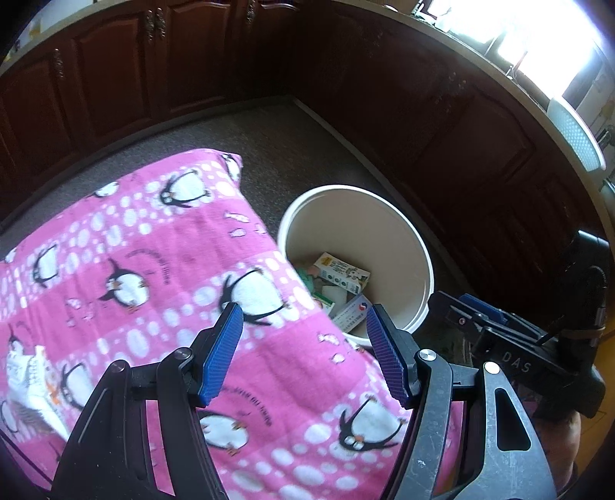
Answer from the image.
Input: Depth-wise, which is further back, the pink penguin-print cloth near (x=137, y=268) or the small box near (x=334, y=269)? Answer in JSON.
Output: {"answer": "small box"}
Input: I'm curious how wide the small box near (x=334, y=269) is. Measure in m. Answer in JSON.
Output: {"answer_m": 0.053}
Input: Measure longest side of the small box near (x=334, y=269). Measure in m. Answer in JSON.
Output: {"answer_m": 0.123}
